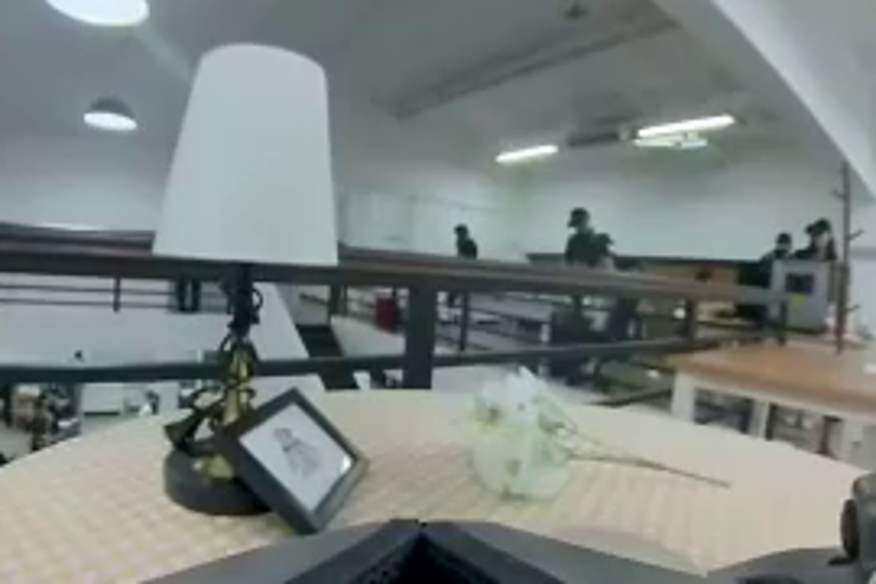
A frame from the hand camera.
**Next: the white lampshade at (248, 189) or the black railing at (30, 261), which is closer to the camera?
A) the white lampshade B) the black railing**
A) the white lampshade

**Is the white lampshade at (248, 189)'s width under 10 inches?
A) Yes B) No**
A) Yes

**Could you work out the distance between the white lampshade at (248, 189) and the black railing at (30, 261)?
A) 12.2 inches B) 20.8 inches C) 35.2 inches D) 59.8 inches**
B) 20.8 inches

